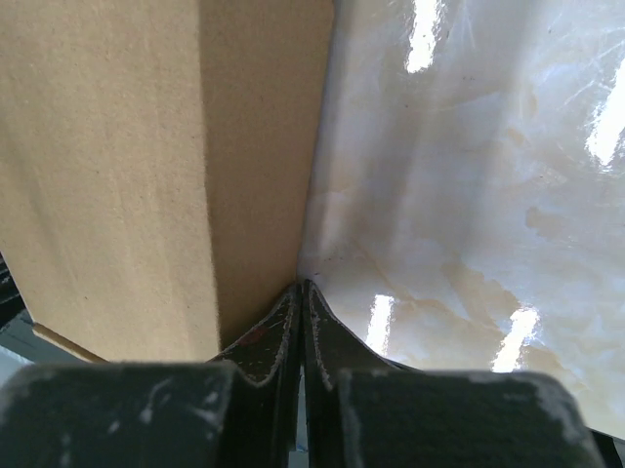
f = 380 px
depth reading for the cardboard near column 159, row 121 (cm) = 7.2
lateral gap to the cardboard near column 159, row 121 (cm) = 2.5 left
